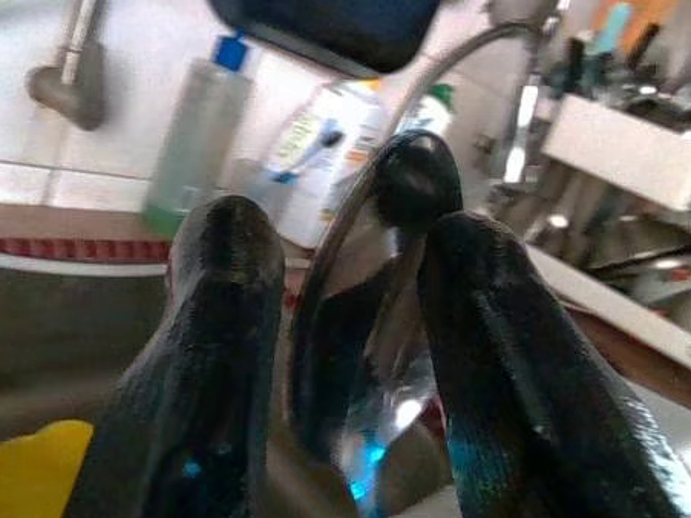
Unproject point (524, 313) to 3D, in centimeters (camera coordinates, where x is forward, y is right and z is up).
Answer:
(7.2, 2.0, -0.6)

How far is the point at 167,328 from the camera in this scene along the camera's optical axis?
71 millimetres

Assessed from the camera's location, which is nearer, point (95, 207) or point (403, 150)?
point (403, 150)

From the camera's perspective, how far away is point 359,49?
1.934ft

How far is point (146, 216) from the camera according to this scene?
1.854ft

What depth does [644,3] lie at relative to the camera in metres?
1.079

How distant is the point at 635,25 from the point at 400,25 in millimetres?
522

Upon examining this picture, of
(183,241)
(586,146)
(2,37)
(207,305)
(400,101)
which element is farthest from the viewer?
(586,146)

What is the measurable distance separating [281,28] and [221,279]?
514 millimetres

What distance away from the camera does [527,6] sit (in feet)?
2.934

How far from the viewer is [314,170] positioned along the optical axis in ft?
2.196

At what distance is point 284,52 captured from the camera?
0.622 meters

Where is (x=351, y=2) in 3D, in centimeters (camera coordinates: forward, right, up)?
(55.7, 0.6, 23.6)

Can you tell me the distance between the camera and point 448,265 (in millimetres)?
88

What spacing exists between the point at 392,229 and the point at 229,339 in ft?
0.148

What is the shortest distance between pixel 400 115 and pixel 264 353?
28.10 inches

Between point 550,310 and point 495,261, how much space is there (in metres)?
0.011

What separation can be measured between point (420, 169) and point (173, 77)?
50.4 cm

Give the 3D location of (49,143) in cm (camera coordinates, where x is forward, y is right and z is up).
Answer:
(49.1, -24.3, 9.5)

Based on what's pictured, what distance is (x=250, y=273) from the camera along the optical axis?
80 mm

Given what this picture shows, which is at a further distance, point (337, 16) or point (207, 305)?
point (337, 16)

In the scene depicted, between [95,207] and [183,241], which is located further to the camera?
[95,207]

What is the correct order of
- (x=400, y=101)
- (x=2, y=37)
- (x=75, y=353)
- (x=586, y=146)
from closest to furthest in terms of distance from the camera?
(x=2, y=37)
(x=75, y=353)
(x=400, y=101)
(x=586, y=146)
